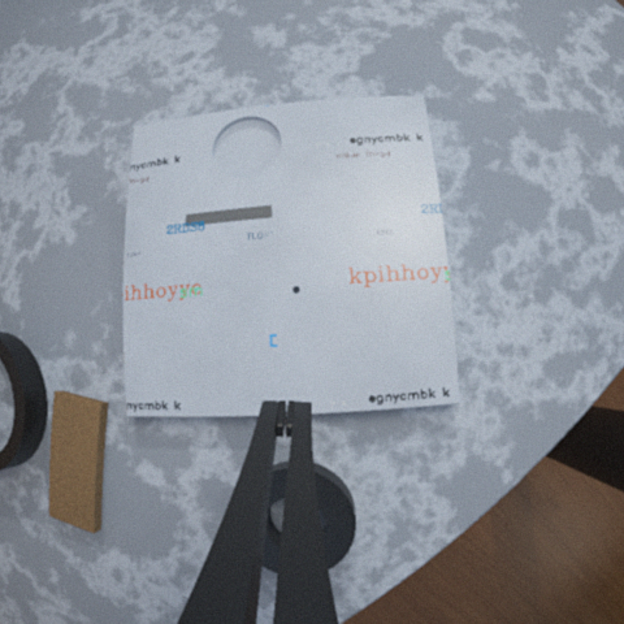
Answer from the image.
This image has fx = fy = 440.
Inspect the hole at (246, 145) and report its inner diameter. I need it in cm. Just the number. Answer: 4
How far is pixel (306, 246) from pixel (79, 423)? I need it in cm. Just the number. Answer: 17
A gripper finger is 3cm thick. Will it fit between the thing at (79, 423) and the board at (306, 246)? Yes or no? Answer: No.
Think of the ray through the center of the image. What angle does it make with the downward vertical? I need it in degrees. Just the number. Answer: 8
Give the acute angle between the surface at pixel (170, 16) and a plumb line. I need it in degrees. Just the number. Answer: 90
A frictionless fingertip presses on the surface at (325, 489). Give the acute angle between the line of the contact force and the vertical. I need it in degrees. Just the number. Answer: 0
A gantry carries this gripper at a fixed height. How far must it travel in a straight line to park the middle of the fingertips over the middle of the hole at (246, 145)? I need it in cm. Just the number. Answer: 14
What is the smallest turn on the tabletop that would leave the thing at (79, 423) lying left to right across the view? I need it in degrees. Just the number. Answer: 82
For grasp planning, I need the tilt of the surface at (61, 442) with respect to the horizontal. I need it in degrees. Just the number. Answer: 0
